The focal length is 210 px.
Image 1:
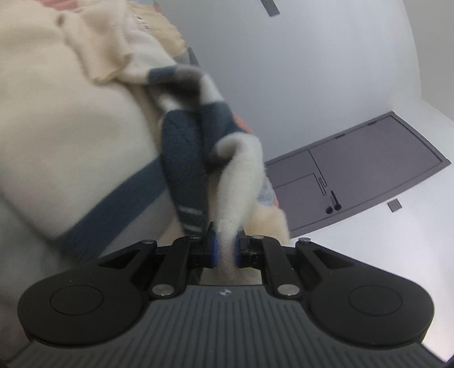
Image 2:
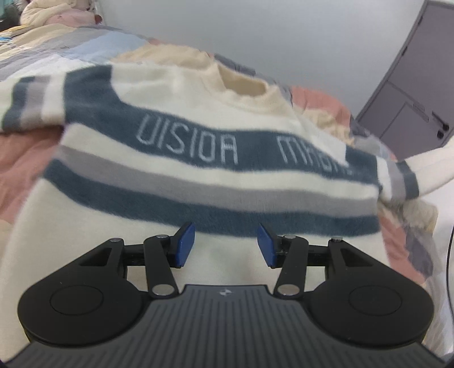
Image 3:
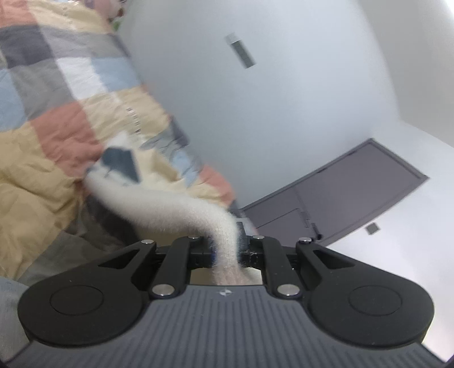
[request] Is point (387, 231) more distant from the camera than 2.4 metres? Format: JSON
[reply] {"answer": false}
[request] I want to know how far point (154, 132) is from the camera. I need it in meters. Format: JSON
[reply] {"answer_m": 0.83}
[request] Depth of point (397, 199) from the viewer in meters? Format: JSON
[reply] {"answer_m": 1.28}
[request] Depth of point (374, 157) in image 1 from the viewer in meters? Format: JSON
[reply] {"answer_m": 1.52}
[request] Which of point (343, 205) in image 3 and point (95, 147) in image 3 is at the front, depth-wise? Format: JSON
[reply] {"answer": "point (95, 147) in image 3"}
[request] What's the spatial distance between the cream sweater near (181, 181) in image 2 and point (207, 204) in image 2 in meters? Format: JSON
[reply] {"answer_m": 0.04}
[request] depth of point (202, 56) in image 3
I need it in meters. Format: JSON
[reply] {"answer_m": 1.69}
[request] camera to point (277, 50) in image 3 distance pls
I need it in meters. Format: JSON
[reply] {"answer_m": 1.65}
